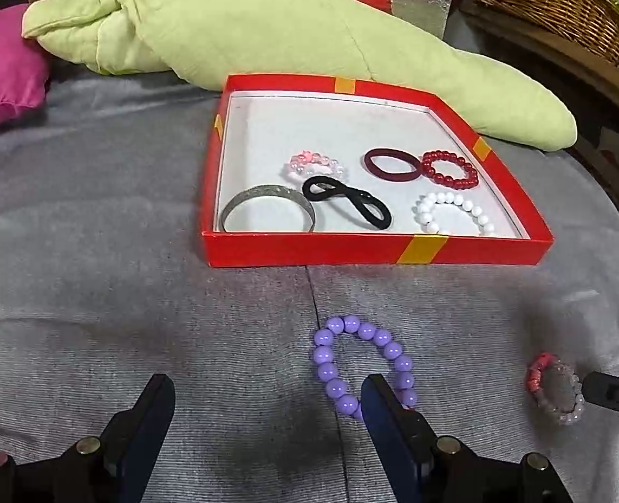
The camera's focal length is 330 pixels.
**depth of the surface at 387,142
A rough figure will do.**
About 0.32 metres

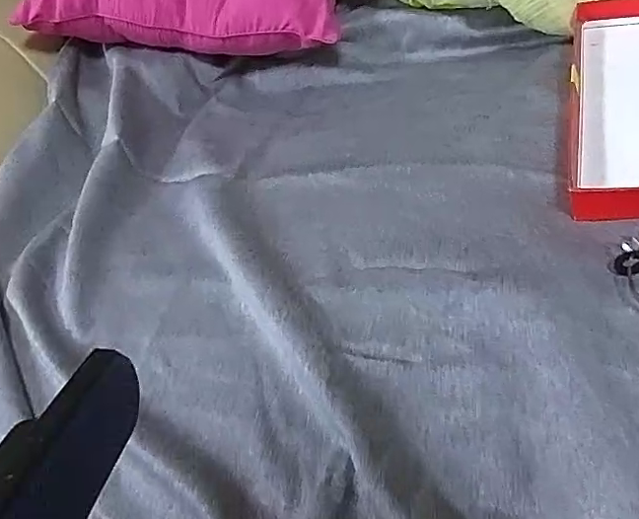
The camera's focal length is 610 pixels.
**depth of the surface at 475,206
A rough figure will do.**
About 0.42 metres

